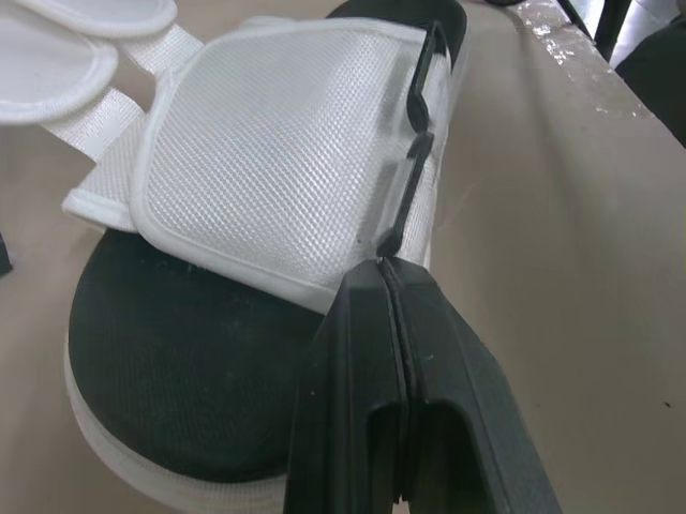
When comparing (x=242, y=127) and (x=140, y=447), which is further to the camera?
(x=242, y=127)

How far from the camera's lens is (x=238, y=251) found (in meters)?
0.104

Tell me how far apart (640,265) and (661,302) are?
0.048 ft

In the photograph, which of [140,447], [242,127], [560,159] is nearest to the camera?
[140,447]

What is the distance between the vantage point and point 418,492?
0.062 metres

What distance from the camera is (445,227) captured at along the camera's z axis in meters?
0.146

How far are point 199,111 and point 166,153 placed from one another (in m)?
0.018

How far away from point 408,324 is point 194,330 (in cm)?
6.1

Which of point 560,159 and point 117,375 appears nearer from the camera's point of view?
point 117,375

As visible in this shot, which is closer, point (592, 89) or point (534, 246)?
point (534, 246)

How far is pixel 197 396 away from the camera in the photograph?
0.309ft

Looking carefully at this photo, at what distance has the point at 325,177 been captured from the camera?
0.364 feet

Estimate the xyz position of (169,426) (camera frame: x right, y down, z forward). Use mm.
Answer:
(-39, 37, 92)

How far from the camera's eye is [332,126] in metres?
0.118

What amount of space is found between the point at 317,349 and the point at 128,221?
3.16 inches

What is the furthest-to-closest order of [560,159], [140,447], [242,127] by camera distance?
[560,159] > [242,127] > [140,447]

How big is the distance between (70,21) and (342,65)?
84 millimetres

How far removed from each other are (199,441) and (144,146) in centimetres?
8.5

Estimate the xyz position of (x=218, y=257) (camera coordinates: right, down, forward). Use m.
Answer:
(-0.032, 0.000, 0.105)

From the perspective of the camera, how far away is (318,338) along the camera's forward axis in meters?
0.069

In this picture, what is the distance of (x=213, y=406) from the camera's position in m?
0.092

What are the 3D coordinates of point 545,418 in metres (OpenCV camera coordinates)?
(0.052, 0.042, 0.109)

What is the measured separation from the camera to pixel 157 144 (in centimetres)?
12.4
